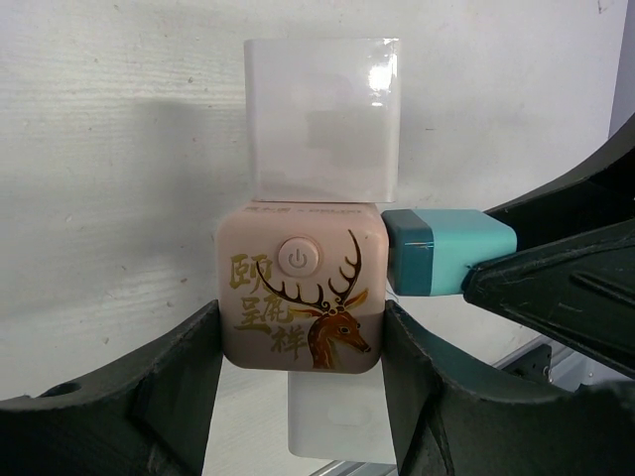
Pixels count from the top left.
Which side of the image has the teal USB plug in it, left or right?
right
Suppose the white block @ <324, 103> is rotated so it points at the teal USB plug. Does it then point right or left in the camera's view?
right
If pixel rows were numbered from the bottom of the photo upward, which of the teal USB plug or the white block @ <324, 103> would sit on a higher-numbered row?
the white block
